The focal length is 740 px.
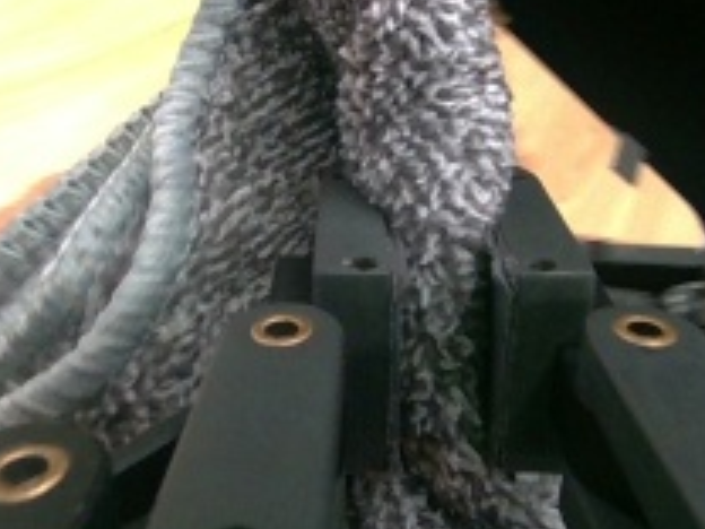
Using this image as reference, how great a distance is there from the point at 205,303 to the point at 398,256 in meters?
0.045

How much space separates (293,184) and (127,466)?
61 mm

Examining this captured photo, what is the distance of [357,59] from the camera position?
0.098 m

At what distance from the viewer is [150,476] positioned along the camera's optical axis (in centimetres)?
7.2

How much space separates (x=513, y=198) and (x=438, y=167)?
13 millimetres

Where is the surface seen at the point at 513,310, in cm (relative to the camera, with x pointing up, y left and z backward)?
(-0.5, -1.8, -8.3)

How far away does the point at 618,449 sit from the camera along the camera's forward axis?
6.7cm

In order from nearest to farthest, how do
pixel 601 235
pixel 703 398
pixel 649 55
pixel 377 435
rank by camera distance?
1. pixel 703 398
2. pixel 377 435
3. pixel 601 235
4. pixel 649 55

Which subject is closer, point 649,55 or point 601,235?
point 601,235

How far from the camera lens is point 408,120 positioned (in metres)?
0.095

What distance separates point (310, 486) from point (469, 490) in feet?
0.138

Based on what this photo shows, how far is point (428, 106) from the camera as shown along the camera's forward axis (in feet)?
0.311

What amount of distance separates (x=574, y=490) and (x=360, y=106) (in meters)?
0.054

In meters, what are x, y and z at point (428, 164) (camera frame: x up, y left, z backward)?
(0.013, -0.010, -0.094)

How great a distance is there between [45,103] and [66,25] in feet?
0.147

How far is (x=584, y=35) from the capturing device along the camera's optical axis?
1.966 ft

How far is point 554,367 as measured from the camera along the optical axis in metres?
0.085

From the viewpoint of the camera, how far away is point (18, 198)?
25.9 cm

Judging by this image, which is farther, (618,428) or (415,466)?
(415,466)

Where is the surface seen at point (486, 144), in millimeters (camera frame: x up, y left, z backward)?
(16, -17, -94)

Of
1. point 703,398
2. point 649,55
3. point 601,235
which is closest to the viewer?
point 703,398

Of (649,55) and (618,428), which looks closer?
(618,428)

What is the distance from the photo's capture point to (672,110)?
602 millimetres
